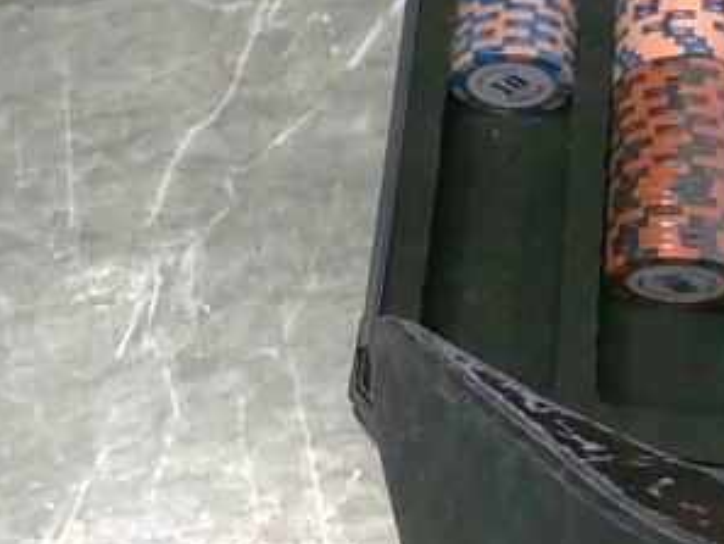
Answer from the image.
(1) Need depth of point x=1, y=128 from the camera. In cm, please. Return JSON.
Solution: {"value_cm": 44.0}
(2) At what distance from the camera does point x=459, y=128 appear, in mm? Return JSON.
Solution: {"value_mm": 385}
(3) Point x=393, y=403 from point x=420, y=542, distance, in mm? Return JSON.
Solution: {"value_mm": 19}
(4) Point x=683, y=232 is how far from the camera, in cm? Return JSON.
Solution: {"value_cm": 32.7}
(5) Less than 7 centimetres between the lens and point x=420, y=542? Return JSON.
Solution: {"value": false}
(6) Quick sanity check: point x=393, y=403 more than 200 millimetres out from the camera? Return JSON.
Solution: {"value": false}
